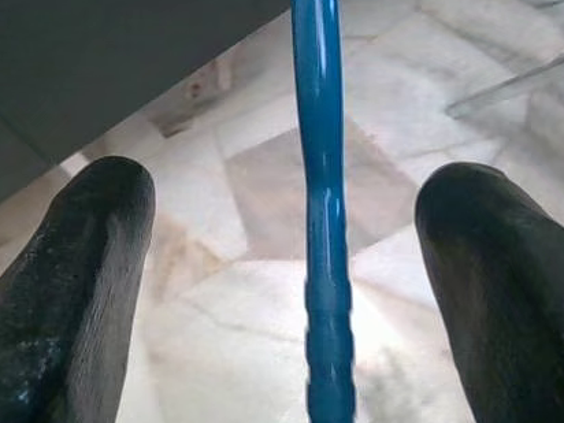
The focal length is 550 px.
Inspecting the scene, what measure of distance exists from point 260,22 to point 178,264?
384 mm

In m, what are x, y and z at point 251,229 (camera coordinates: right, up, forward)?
(-0.049, -0.027, 0.864)

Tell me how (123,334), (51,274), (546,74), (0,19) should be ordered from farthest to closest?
(546,74) > (0,19) > (123,334) > (51,274)

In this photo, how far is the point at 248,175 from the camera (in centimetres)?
90.1

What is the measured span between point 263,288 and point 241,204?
0.141 meters

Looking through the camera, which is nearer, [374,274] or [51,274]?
[51,274]

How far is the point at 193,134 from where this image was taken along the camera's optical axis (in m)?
0.952

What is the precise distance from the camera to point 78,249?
0.067 meters

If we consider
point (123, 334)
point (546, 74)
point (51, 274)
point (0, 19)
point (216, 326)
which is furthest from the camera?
point (216, 326)

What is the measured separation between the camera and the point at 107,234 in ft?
0.239

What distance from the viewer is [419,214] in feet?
0.360

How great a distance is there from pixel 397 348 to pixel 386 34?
531mm

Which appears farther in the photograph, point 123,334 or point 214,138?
point 214,138

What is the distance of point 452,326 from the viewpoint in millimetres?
102

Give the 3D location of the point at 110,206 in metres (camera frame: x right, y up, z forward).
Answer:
(-0.025, 0.001, 0.078)

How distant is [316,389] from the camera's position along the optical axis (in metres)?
0.106

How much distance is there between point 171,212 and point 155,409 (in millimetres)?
296

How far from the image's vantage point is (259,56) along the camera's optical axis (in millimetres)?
994

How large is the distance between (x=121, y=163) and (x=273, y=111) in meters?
0.860

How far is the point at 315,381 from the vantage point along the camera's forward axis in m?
0.105

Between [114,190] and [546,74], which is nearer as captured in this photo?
[114,190]

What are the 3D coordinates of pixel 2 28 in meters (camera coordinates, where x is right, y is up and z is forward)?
(-0.285, 0.186, 0.533)

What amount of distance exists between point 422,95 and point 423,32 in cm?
13.0
